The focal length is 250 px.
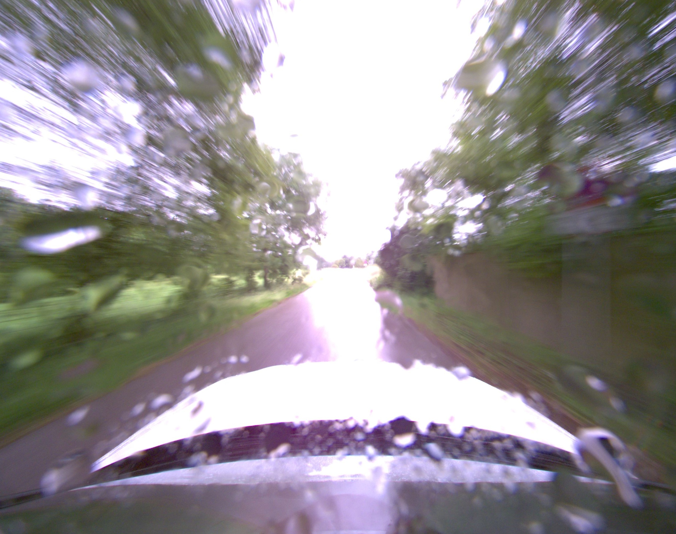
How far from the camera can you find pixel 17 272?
585cm

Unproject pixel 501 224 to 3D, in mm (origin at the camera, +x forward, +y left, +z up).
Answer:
(5147, -3240, 822)

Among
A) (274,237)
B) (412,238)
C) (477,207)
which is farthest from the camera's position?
(274,237)

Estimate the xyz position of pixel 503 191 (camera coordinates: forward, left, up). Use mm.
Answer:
(7055, -4473, 2031)

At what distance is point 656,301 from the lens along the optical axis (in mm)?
2967

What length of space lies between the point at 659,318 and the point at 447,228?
9545 millimetres

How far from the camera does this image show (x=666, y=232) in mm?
2580

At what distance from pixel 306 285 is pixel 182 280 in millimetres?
14226

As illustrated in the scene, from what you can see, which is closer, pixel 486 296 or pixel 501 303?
pixel 501 303

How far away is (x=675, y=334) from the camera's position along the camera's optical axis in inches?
105

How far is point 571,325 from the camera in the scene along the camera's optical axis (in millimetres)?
4215

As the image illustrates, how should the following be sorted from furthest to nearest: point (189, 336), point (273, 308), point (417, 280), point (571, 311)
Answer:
1. point (417, 280)
2. point (273, 308)
3. point (189, 336)
4. point (571, 311)

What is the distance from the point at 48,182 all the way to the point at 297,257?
16.3 meters

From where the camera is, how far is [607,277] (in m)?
3.61

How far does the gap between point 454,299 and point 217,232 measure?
9.16 metres

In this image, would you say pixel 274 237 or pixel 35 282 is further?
pixel 274 237

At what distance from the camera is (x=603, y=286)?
3.63m

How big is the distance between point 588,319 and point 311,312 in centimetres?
702

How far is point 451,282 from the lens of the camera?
9.25 metres

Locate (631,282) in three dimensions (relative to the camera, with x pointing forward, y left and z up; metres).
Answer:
(3.35, -3.82, -0.23)

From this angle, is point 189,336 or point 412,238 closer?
point 189,336

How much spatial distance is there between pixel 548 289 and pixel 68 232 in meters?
10.2

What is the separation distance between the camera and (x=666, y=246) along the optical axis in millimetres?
2786
